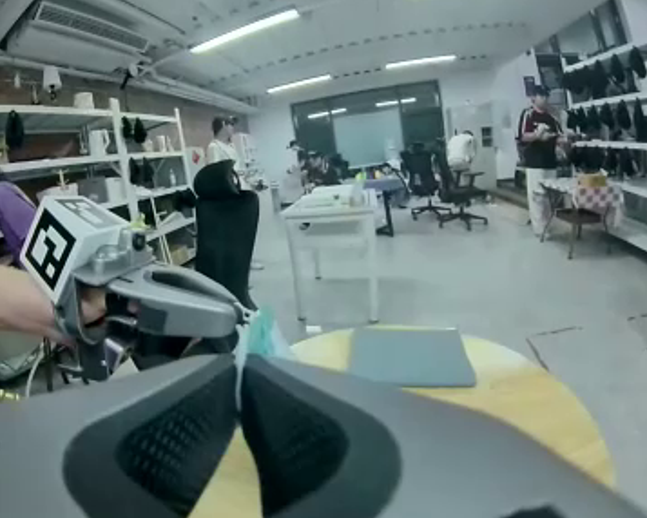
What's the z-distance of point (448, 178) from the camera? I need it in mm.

3530 millimeters from the camera.

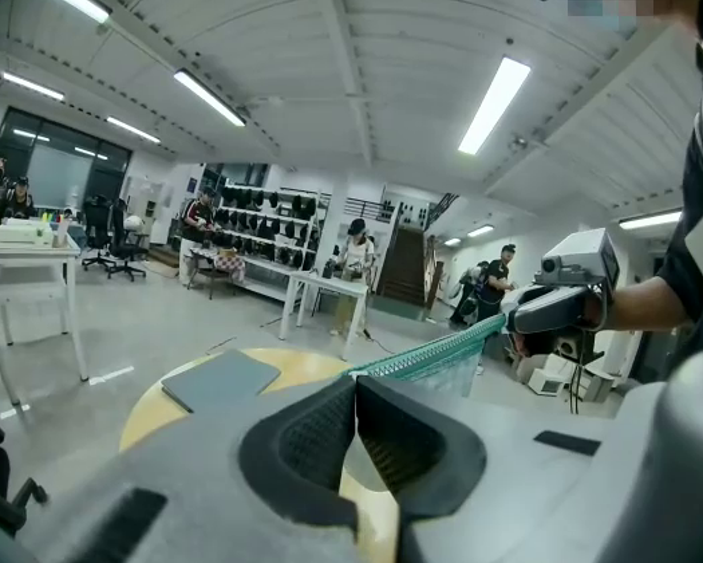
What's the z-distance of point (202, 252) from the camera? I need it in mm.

2680 millimeters from the camera.

